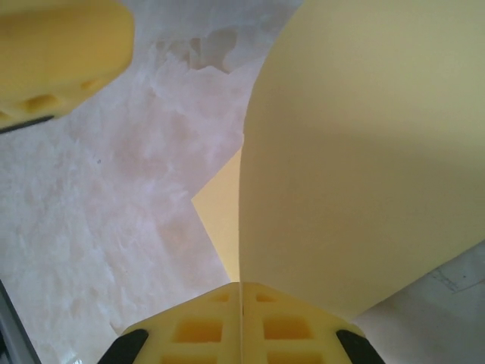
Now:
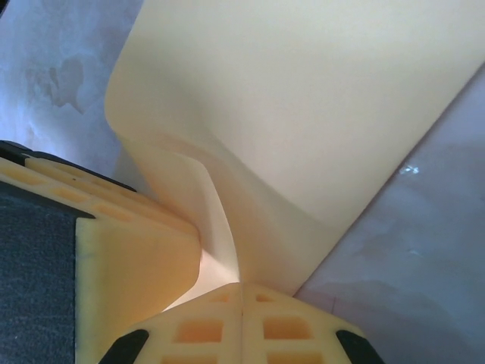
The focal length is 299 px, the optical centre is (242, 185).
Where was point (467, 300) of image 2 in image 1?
out of view
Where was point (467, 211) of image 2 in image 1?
out of view
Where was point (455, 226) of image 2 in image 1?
out of view
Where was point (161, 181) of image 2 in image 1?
[329, 123]
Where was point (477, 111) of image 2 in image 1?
out of view
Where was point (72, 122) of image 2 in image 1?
[213, 81]
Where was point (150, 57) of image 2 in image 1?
[331, 22]
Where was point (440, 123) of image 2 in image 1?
out of view
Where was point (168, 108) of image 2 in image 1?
[347, 62]
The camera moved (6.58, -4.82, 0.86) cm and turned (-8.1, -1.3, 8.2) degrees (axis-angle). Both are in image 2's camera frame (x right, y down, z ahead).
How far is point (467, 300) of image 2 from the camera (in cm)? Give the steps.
Same point in image 1: out of view, so can't triangulate
Depth ≈ 6.2 cm
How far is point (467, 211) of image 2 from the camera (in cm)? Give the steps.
Same point in image 1: out of view, so can't triangulate
Depth ≈ 6.1 cm
